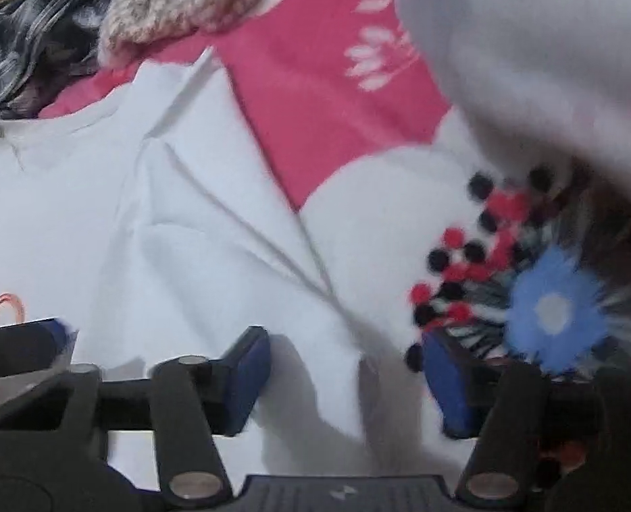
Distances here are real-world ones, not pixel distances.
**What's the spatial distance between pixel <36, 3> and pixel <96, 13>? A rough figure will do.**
Roughly 7 centimetres

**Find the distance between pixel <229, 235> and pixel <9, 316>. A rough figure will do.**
Roughly 17 centimetres

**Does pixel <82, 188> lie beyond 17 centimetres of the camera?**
Yep

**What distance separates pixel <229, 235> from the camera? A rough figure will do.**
Roughly 21 centimetres

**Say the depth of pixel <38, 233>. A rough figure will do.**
Roughly 29 centimetres

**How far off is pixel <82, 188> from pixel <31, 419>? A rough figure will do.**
Roughly 25 centimetres

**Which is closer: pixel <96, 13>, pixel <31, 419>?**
Pixel <31, 419>

